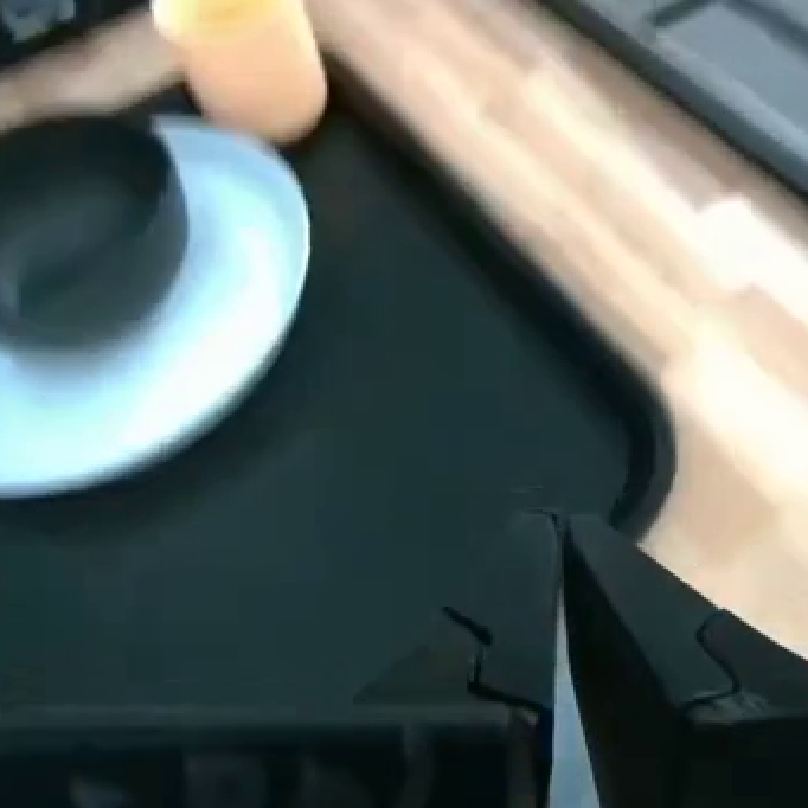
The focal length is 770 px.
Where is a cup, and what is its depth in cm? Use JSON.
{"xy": [245, 39], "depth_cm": 44.0}
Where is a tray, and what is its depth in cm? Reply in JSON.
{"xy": [228, 581], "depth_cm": 35.9}
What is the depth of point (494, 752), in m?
0.034
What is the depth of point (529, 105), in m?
0.513
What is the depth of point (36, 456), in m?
0.392
